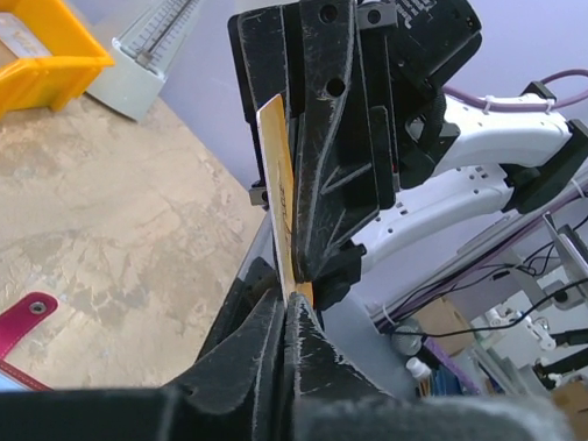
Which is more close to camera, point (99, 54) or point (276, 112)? Point (276, 112).
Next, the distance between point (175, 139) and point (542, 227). 64.2 centimeters.
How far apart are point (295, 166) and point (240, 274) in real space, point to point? 42.7 centimeters.
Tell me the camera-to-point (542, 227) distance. 78.8 centimeters.
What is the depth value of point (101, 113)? 57.0 centimeters.
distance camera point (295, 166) 17.4 centimeters.
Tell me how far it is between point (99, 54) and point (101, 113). 9.7 centimeters.
